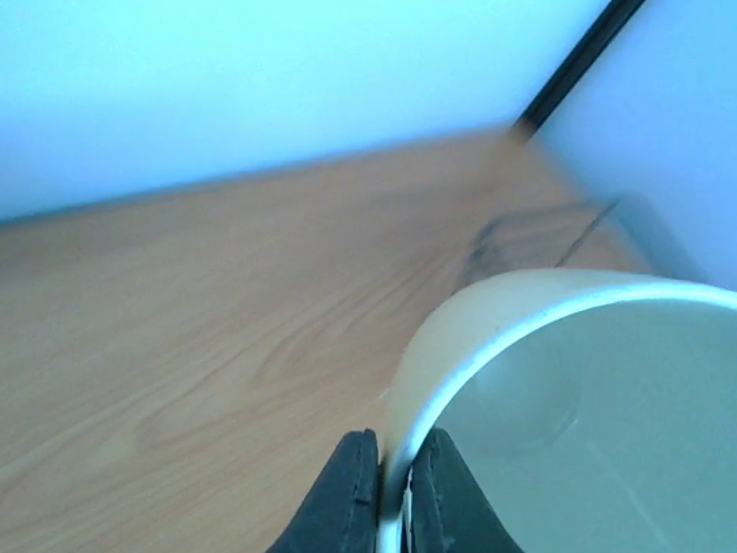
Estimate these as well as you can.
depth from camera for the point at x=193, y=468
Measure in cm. 36.7
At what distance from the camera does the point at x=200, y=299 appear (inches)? 17.4
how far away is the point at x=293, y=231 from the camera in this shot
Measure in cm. 52.3
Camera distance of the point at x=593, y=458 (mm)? 149
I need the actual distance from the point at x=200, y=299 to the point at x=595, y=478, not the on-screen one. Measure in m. 0.360
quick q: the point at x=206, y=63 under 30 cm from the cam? No
